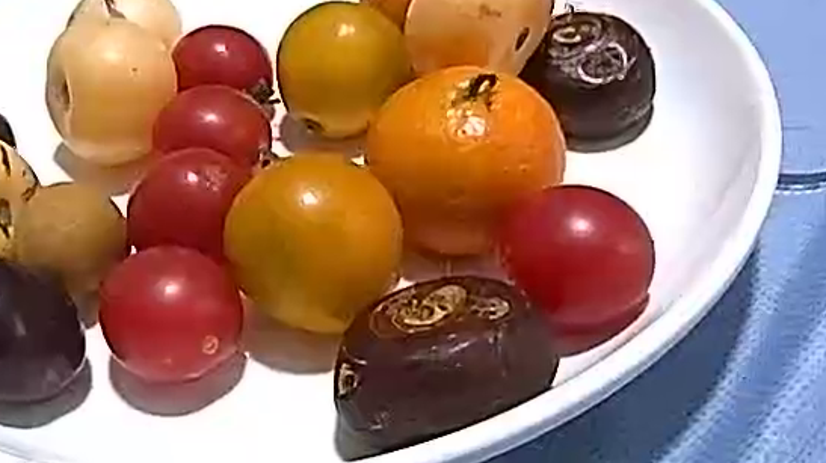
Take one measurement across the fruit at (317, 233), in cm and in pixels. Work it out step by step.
Physical span ≈ 3.6 cm
Edges: (252, 300), (373, 178)
Apparent span = √((373 - 252)² + (300 - 178)²) = 172 px
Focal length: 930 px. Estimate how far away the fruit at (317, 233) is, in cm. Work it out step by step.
Depth = focal length · physical span / apparent span = 930 · 3.6 / 172 = 19.5 cm
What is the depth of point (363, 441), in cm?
16.4
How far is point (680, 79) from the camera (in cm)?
23.8
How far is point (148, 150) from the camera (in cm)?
25.5
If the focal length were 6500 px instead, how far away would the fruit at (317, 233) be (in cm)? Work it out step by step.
Depth = focal length · physical span / apparent span = 6500 · 3.6 / 172 = 136.0 cm
